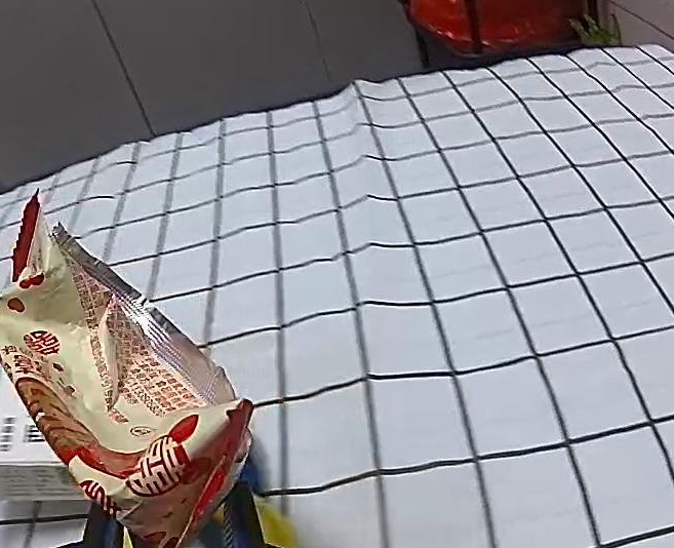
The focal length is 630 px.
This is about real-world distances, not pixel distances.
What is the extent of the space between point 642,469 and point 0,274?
1.373 feet

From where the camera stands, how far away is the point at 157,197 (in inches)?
17.42

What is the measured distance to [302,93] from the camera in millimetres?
1149

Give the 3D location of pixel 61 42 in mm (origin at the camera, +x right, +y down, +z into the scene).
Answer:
(-472, -438, 1019)

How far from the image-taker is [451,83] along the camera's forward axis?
1.620 feet

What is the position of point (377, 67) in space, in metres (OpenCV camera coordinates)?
(0.088, -0.379, 1.128)

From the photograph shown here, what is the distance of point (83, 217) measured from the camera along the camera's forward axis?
17.54 inches

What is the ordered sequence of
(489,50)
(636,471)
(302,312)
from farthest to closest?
1. (489,50)
2. (302,312)
3. (636,471)

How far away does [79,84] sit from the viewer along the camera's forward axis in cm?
107.7

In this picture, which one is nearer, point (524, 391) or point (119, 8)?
point (524, 391)

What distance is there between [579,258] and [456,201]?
85mm

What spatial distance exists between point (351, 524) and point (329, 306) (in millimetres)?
121

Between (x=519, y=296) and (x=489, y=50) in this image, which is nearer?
(x=519, y=296)

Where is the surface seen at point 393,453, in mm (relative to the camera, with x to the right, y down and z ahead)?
(24, 69, 242)

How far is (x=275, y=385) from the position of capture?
281mm

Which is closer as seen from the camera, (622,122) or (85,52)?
(622,122)

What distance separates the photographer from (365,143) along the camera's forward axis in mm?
436

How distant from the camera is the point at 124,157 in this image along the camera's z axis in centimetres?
50.6

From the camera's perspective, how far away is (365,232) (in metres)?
0.356

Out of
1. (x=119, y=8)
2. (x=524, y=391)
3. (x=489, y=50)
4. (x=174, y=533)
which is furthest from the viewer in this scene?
(x=119, y=8)

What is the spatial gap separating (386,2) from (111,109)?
547 millimetres

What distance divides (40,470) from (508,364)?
0.654ft

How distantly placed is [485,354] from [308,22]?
929 millimetres
